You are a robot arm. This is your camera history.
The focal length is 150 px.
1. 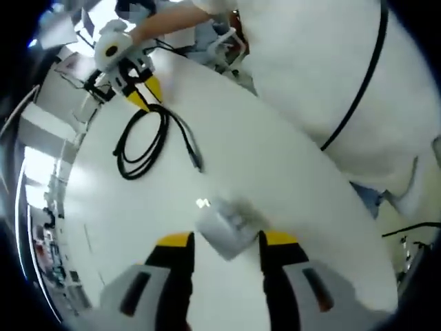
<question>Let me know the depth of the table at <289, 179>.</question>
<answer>13.3 centimeters</answer>
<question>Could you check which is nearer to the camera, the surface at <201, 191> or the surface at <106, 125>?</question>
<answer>the surface at <201, 191></answer>
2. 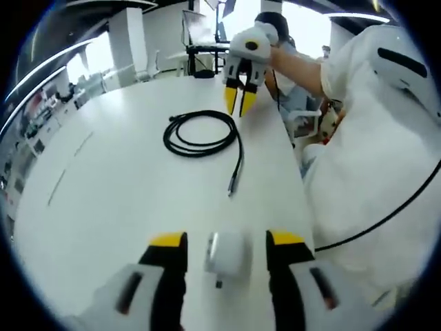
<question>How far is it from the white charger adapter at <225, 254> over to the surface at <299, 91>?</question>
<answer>93.3 centimeters</answer>
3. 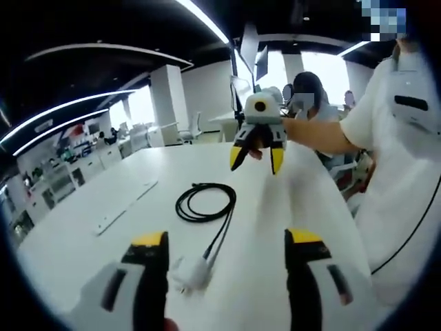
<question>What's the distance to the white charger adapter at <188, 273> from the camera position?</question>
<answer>15.2 centimeters</answer>
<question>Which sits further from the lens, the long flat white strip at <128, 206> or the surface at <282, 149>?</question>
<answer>the long flat white strip at <128, 206></answer>
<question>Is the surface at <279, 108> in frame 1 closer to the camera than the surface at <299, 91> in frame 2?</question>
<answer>yes</answer>
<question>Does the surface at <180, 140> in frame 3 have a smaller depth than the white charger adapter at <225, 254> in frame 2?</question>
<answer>no</answer>
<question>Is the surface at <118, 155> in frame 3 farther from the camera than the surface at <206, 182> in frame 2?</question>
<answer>yes</answer>
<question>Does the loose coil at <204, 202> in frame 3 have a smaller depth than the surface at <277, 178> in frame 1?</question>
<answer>no</answer>
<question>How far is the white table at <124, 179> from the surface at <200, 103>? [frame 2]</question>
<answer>28.4 centimeters</answer>
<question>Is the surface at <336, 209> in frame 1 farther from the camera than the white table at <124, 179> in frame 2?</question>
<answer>no</answer>
